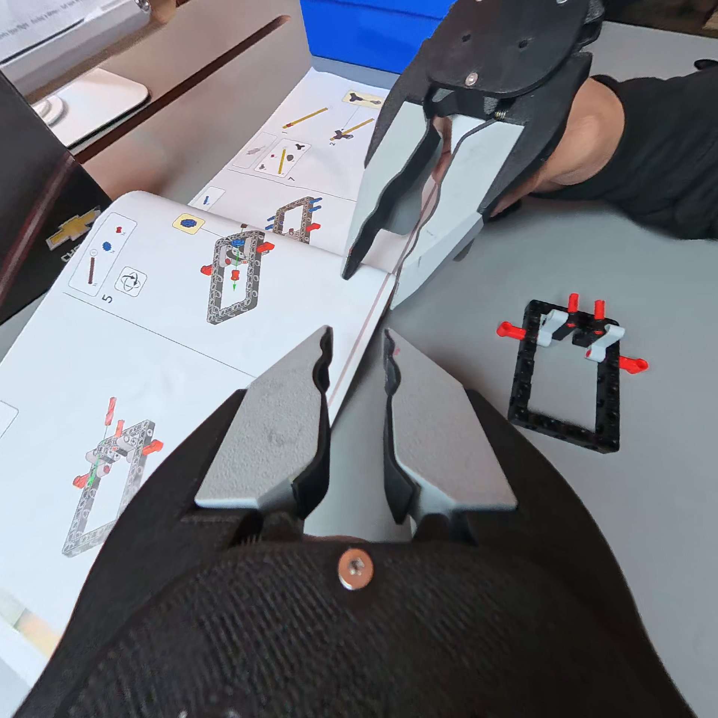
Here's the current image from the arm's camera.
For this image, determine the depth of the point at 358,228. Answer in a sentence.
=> That's 17.9 cm.
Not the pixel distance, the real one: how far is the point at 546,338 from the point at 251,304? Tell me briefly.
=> Straight line: 18.8 cm.
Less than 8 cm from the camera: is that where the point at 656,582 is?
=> No
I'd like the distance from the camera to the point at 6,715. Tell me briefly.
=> 12.8 cm from the camera.
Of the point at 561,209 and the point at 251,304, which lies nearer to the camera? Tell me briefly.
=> The point at 251,304.
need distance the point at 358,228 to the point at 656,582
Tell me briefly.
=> Approximately 23.5 cm.
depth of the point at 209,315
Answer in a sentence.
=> The point at 209,315 sits about 18.8 cm away.
